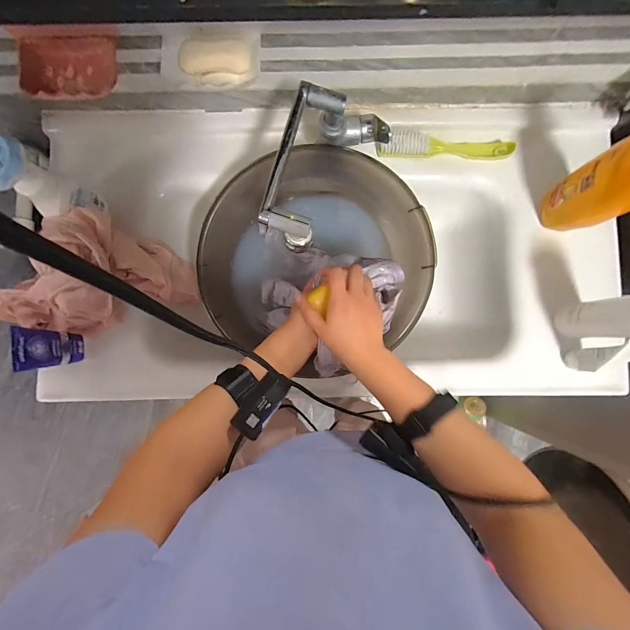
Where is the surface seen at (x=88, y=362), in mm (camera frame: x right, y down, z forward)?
(-402, 85, 573)

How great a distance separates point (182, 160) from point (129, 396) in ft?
1.598

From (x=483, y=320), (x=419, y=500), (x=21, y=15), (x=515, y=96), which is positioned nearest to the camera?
(x=419, y=500)

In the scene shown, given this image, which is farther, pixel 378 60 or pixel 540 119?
pixel 540 119

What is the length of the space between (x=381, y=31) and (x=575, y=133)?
424mm

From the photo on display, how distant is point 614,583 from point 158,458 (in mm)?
375

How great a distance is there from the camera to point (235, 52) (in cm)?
43.2

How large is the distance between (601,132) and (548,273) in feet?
0.884

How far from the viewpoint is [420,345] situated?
732 millimetres

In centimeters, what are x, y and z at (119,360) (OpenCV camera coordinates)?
(-36.9, 8.6, 60.9)

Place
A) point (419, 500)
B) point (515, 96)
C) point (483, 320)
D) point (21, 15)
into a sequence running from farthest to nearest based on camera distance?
point (483, 320) > point (515, 96) > point (21, 15) > point (419, 500)

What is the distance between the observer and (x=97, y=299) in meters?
0.482

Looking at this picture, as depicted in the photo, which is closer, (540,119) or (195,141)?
(540,119)

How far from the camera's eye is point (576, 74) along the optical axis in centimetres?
50.9

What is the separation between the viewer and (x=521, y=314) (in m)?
0.573

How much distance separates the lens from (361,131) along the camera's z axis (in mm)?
510

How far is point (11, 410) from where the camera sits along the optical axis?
0.684 metres

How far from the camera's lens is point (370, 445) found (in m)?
0.379

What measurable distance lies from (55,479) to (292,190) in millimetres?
890

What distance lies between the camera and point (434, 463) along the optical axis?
33.6 cm

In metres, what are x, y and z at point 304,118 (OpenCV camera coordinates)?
(-0.019, -0.356, 0.585)

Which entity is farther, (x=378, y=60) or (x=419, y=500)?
(x=378, y=60)

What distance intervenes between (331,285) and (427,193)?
14.54 inches
